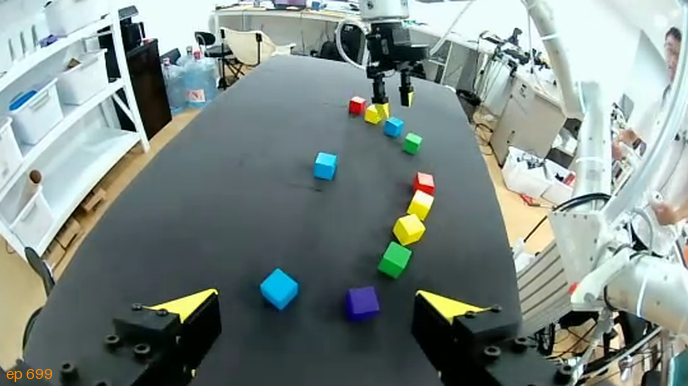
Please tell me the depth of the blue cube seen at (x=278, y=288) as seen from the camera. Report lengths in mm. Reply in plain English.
Close to 279 mm.
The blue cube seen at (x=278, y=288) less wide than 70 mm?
yes
